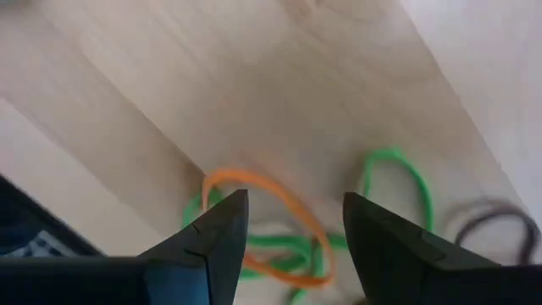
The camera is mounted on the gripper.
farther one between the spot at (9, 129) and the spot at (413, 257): the spot at (9, 129)
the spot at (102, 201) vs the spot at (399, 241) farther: the spot at (102, 201)
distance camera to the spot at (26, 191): 14.2 centimeters
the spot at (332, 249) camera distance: 12.5 centimeters
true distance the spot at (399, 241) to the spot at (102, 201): 13.5 centimeters
